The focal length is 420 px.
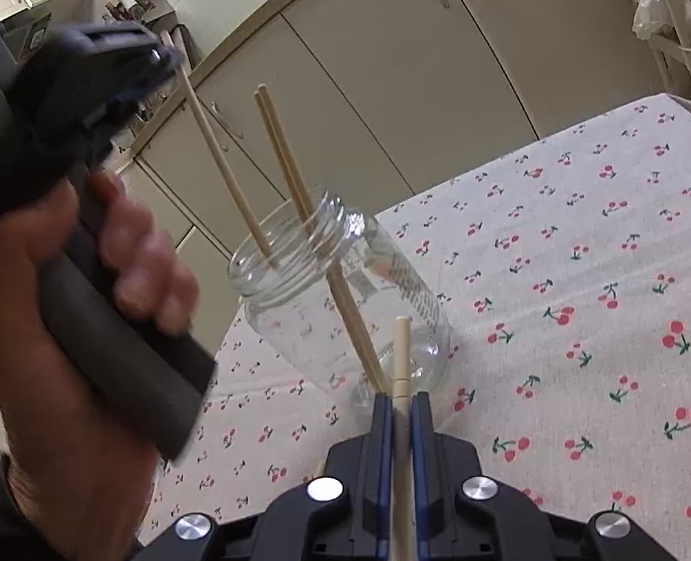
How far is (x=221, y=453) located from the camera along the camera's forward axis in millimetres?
314

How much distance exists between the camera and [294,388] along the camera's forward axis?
31.6 centimetres

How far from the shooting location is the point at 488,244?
0.948ft

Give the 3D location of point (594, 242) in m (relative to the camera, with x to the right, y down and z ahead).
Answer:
(0.148, -0.025, 0.222)

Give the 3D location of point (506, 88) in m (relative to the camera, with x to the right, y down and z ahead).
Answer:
(0.353, -0.449, 0.849)

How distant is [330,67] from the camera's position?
3.116 feet

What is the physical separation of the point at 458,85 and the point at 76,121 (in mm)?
922

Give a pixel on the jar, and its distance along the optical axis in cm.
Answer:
(331, 283), 18.6 cm

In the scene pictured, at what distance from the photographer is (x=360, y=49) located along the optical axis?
35.21 inches

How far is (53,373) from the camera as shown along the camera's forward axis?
0.115m

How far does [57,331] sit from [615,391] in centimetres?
22.1

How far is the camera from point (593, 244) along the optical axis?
221 mm

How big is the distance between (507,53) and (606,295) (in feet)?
2.666

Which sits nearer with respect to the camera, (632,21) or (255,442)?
(255,442)

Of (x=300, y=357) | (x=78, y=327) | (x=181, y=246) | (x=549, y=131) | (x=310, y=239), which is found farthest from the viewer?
(x=181, y=246)

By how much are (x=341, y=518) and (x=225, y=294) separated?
148.9 cm

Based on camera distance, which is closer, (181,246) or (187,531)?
(187,531)

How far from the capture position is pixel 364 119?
102.8cm
